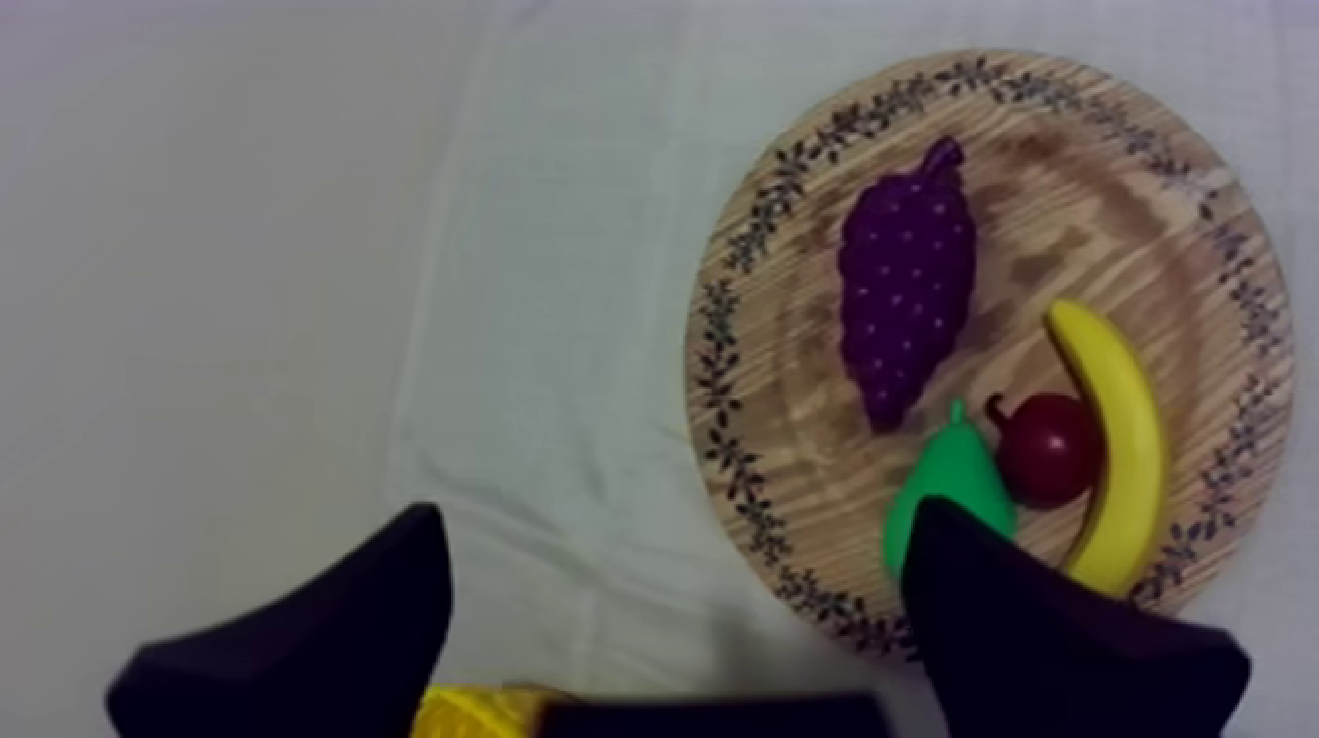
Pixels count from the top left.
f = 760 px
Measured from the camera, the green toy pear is 12.6 inches away.
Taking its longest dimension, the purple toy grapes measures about 4.5 inches.
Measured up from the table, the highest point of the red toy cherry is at 1.8 inches.
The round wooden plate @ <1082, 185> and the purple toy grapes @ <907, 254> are 4.4 inches apart.
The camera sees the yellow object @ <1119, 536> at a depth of 11.3 inches.
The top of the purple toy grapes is 2.2 inches above the table.
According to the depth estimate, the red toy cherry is 11.8 inches from the camera.
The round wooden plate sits 13.2 inches from the camera.
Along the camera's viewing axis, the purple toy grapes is 13.1 inches out.
